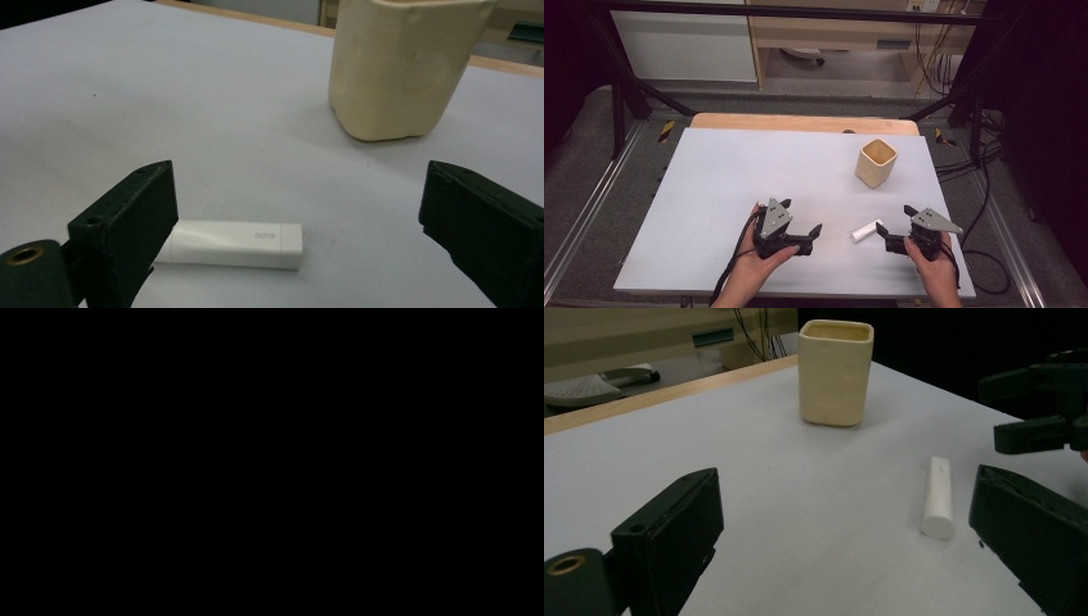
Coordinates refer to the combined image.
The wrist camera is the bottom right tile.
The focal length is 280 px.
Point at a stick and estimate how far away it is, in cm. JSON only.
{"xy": [937, 497], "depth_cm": 24.1}
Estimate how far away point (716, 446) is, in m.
0.327
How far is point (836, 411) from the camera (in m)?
0.341
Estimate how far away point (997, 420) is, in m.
0.388
